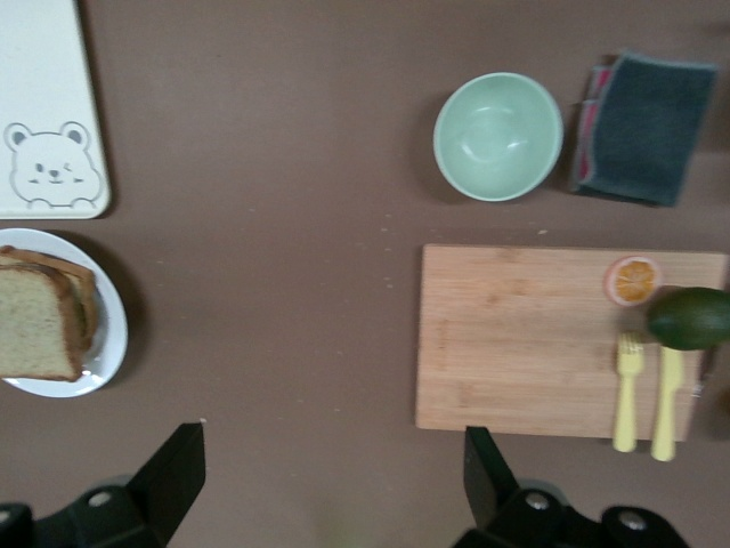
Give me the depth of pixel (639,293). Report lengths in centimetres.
About 49.0 centimetres.
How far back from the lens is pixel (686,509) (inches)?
About 22.8 inches.
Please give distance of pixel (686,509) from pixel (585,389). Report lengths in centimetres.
About 23.7 centimetres.
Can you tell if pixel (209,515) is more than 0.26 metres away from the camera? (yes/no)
Yes.
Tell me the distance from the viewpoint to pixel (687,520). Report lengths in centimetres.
About 58.3 centimetres.
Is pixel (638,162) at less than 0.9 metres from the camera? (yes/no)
Yes.
